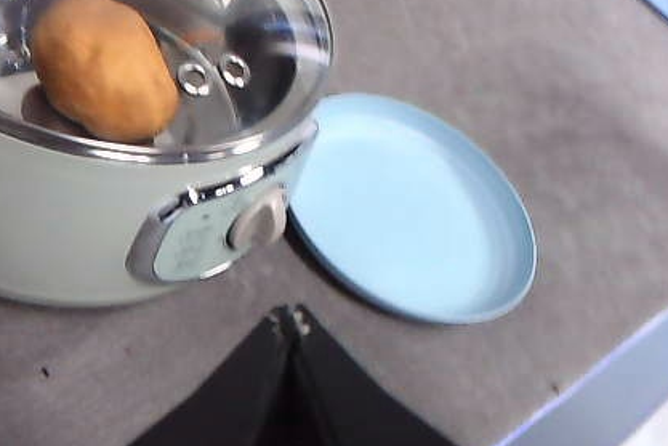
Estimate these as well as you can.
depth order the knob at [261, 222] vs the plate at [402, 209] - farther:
The plate.
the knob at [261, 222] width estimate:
0.035 metres.
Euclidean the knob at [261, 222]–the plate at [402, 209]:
0.199 metres.
